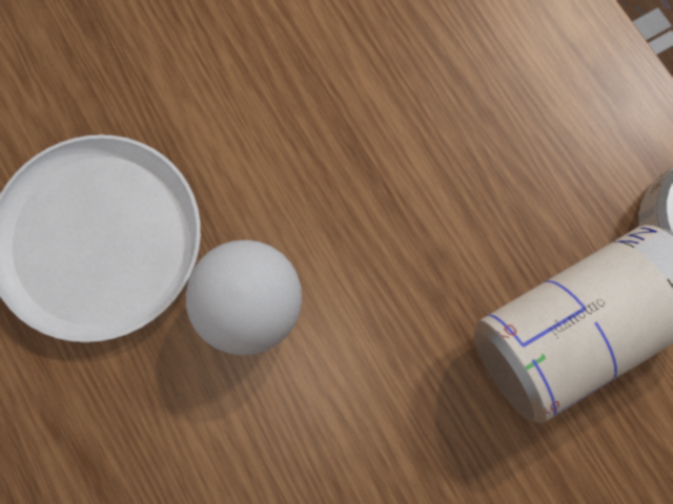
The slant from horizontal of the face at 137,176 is 0 degrees.
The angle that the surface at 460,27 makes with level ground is 0 degrees.
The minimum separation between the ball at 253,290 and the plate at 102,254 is 1.1cm.
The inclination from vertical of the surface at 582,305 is 67 degrees.
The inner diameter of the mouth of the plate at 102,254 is 12.8cm.
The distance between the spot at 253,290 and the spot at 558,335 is 16.3cm.
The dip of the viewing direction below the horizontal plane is 78 degrees.
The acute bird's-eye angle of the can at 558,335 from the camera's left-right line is 30 degrees.
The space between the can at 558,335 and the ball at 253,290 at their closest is 10.2cm.
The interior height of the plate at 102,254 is 1.1cm.
